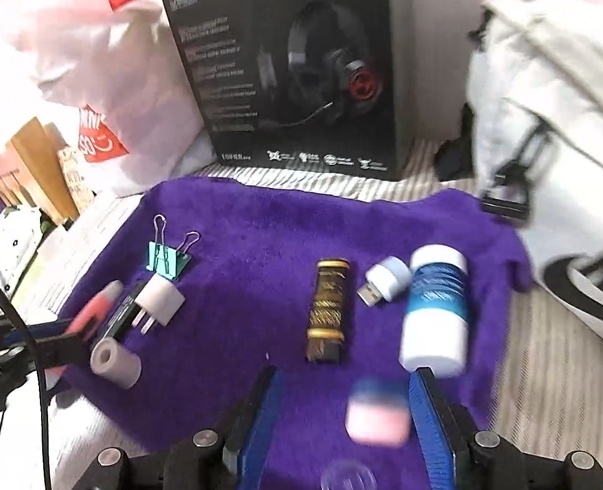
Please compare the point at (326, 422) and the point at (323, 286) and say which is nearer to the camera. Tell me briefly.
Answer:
The point at (326, 422) sits closer.
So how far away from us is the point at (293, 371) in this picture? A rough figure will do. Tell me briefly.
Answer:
0.20 m.
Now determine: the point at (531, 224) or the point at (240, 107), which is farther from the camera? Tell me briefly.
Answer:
My answer is the point at (240, 107).
